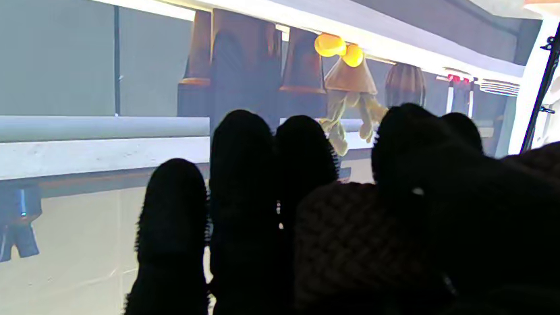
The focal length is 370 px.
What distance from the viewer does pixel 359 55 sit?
1.671ft

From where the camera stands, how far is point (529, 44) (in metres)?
0.978

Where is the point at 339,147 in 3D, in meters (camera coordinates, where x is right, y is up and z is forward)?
(0.087, 0.014, 0.519)

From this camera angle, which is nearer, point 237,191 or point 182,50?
point 237,191

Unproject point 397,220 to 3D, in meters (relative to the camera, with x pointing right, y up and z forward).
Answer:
(0.025, -0.013, 0.074)

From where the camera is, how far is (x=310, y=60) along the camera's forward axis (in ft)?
1.478

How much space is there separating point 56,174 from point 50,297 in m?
0.100

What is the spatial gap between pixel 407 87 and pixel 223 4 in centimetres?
36.6

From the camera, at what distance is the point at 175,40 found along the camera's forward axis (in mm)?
341

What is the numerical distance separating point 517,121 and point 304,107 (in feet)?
2.963

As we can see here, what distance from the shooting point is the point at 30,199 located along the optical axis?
294 millimetres

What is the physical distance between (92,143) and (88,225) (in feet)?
0.223

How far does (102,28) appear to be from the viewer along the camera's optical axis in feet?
0.999

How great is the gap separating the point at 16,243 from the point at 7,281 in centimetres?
2.8

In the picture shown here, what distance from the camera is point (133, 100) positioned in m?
0.328

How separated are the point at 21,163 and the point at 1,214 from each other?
0.038 metres

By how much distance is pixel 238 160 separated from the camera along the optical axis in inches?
3.86

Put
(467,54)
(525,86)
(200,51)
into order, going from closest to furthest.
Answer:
(200,51), (467,54), (525,86)

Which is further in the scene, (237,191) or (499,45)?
(499,45)

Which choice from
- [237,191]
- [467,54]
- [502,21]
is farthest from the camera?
[502,21]

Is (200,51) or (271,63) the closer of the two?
(200,51)

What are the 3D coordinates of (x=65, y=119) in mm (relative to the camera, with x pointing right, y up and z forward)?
(-159, 28, 300)

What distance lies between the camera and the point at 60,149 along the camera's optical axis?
11.85 inches
